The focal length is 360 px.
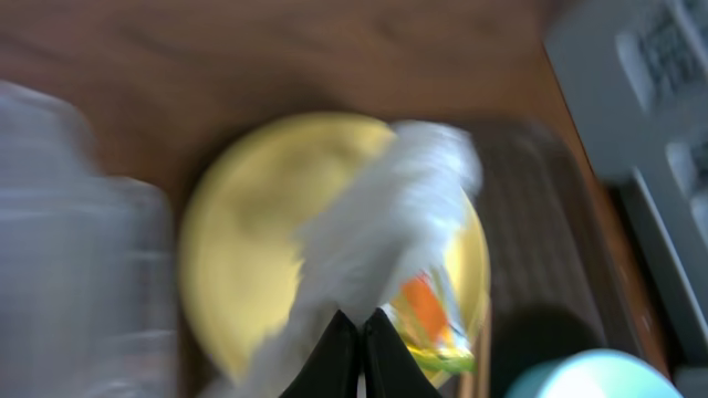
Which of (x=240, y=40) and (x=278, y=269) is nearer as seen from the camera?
(x=278, y=269)

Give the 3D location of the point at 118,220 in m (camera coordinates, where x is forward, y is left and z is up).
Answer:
(0.216, 0.144, -0.013)

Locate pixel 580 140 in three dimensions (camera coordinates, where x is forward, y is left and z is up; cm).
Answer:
(32.1, -20.1, 5.3)

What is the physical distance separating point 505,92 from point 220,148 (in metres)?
0.246

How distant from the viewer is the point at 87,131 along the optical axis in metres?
0.234

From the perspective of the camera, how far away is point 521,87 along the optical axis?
327 millimetres

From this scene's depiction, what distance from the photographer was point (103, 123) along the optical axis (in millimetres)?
238

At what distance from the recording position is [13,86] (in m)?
0.234

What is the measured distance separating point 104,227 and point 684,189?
1.256ft

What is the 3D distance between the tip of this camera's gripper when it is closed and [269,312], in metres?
0.136

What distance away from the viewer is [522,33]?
1.152 ft

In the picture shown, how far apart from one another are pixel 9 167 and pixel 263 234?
15.4 cm

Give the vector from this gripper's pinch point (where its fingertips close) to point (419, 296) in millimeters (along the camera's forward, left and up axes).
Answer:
(52, -27, -6)

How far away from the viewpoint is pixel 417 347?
0.143 metres

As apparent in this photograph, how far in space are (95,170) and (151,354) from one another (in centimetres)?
12.0

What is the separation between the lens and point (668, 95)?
0.255 metres

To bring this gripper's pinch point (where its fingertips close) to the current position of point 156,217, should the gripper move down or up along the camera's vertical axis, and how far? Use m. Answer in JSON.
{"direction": "up", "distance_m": 0.023}

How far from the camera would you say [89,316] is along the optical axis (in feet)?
0.644

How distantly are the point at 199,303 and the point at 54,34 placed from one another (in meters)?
0.222

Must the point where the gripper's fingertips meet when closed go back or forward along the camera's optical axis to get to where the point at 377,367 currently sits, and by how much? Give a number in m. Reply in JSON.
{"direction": "back", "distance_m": 0.032}

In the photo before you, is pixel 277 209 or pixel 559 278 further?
pixel 559 278

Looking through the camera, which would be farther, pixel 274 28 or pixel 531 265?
pixel 274 28

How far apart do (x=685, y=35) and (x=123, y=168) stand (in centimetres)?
38.6

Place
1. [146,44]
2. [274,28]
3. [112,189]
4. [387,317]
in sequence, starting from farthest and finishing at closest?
[274,28]
[146,44]
[112,189]
[387,317]

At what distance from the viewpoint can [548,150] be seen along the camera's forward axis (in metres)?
0.302

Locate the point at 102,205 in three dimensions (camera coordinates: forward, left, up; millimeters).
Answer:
(216, 154, -3)

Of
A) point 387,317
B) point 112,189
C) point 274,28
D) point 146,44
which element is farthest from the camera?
point 274,28
